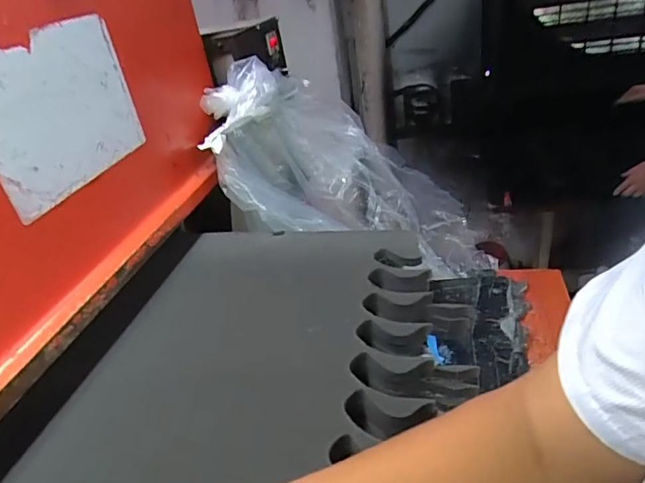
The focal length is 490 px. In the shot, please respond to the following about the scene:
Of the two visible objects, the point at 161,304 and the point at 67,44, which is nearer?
the point at 67,44

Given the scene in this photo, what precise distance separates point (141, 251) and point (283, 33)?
1.179 meters

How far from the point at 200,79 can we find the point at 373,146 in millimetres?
336

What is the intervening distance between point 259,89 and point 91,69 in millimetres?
275

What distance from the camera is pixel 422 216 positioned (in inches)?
39.46

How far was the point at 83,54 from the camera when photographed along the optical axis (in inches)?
21.82

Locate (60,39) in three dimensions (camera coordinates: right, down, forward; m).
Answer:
(-0.277, -0.214, 0.518)

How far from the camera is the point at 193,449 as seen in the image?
480 millimetres

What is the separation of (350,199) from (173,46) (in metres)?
0.400

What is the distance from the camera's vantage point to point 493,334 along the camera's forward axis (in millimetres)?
623

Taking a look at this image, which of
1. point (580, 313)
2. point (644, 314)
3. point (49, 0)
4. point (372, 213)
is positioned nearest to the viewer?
point (644, 314)

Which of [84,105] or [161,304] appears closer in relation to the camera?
[84,105]

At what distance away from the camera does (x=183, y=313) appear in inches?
24.15

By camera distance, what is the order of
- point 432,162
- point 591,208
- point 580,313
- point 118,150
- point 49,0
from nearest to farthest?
1. point 580,313
2. point 49,0
3. point 118,150
4. point 591,208
5. point 432,162

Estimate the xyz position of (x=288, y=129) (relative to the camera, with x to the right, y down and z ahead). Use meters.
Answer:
(-0.060, -0.198, 0.860)

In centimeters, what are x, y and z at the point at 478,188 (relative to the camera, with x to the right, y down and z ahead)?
(61.2, -21.0, 191.5)

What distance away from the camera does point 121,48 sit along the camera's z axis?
2.441 ft

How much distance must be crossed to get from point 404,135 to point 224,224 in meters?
1.368

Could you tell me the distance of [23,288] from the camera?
1.606 ft

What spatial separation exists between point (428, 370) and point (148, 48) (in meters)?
0.632

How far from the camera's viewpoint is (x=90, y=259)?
2.065 feet

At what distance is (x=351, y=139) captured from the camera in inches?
36.75

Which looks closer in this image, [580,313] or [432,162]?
[580,313]
